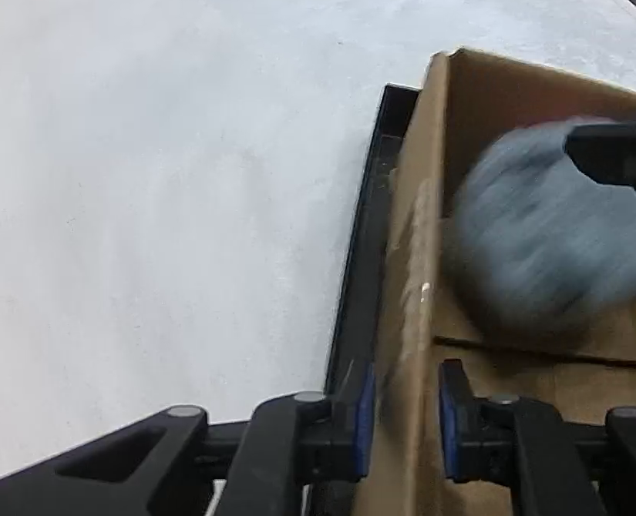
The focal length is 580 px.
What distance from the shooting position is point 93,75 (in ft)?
1.139

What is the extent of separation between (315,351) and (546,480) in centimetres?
17.5

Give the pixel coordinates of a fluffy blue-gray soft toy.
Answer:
[534, 246]

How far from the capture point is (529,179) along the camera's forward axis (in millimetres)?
210

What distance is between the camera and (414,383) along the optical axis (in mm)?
132

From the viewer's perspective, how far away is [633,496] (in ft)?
0.231

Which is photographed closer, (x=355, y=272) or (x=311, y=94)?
(x=355, y=272)

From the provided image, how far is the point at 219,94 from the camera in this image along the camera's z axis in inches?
13.32

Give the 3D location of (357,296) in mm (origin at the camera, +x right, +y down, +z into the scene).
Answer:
(17, 16, 246)

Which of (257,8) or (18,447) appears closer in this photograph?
(18,447)

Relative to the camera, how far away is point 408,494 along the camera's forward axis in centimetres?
11.8

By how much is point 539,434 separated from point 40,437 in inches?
7.98

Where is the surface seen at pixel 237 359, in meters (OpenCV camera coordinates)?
(-0.034, 0.042, 0.238)

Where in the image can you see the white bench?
(109, 146)

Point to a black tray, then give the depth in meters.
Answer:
(357, 261), 0.256 meters

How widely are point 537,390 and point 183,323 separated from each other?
0.505ft

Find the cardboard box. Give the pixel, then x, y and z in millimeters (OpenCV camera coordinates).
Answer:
(418, 261), at (27, 1, 152)

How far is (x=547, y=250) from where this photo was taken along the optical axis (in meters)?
0.205

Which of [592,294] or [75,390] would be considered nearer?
[592,294]

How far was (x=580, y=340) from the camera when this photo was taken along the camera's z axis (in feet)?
0.768

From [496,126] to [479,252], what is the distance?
0.174 ft
